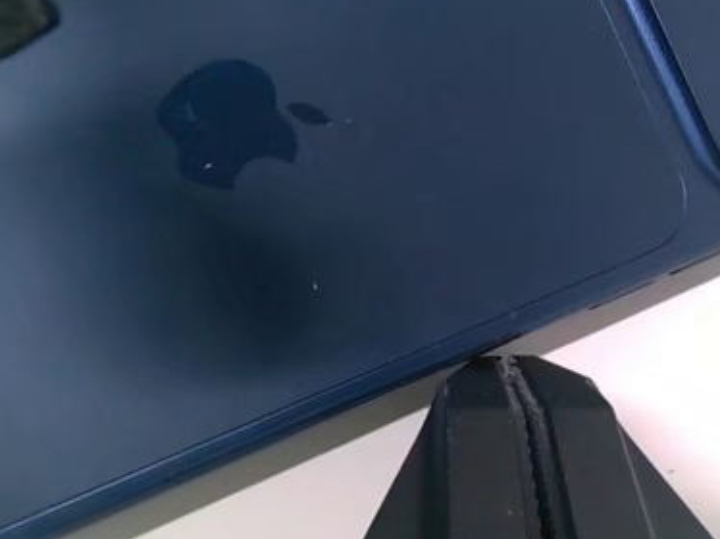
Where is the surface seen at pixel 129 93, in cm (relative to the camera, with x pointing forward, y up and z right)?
(9.2, 2.0, -2.6)

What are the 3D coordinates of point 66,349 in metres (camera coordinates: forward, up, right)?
(0.085, -0.009, -0.032)

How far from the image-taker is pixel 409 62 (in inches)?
3.83

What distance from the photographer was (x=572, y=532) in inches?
2.39

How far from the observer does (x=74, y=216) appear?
0.290ft

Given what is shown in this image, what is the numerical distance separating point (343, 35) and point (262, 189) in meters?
0.022

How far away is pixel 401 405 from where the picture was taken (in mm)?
93

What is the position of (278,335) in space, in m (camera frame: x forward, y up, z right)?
(0.088, -0.008, -0.009)

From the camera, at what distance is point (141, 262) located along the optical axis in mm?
88

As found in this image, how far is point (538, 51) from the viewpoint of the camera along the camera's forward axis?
0.331 feet

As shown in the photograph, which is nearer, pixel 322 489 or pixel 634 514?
pixel 634 514

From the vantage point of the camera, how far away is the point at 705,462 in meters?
0.101

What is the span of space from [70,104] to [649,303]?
7.8 cm

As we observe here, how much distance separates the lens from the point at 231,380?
0.086m

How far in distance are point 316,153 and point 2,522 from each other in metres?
0.053

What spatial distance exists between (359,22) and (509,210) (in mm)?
30

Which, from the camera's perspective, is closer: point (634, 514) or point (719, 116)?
point (634, 514)

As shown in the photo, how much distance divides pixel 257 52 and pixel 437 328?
4.0cm

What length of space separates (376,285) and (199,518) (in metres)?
0.034

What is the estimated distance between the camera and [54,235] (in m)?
0.088
